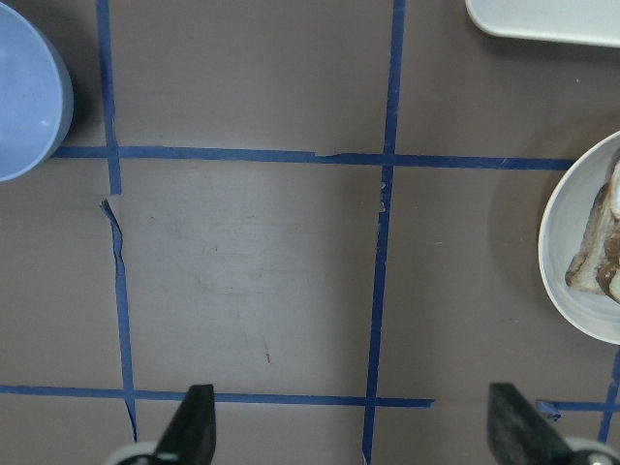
Q1. Distance of pixel [554, 85] from the lens (centimetres)? Round it.
A1. 38

Q2. What distance separates pixel [135, 328] from the camera (centimetres)? Round it.
A2. 43

Q3. What depth would a depth sensor at the camera report for pixel [376, 227] (centimetres)? Round it.
A3. 41

